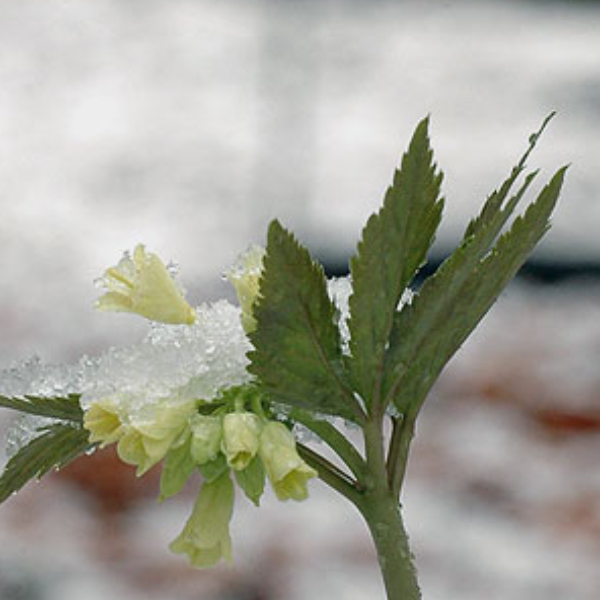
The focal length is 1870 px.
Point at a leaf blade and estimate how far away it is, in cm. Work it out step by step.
Position in the image: (392, 260)
Opposite edges: (365, 406), (426, 118)
Size in the image = √((426 − 365)² + (406 − 118)²) = 294 px
Actual size ≈ 5.3 cm
Distance from the camera = focal length × actual size / size in the image = 1870 × 5.3 / 294 = 33.7 cm
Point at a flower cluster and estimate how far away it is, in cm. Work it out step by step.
Position in the image: (195, 420)
Opposite edges: (138, 246), (228, 558)
Size in the image = √((228 − 138)² + (558 − 246)²) = 325 px
Actual size ≈ 6.0 cm
Distance from the camera = focal length × actual size / size in the image = 1870 × 6.0 / 325 = 34.5 cm
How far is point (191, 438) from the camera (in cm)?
34.8
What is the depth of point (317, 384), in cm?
34.1
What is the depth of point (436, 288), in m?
0.335
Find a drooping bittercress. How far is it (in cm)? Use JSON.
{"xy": [288, 388], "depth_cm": 33.8}
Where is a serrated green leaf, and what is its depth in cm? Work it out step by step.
Position in the image: (451, 284)
Opposite edges: (384, 400), (550, 118)
Size in the image = √((550 − 384)² + (400 − 118)²) = 327 px
Actual size ≈ 5.9 cm
Distance from the camera = focal length × actual size / size in the image = 1870 × 5.9 / 327 = 33.7 cm
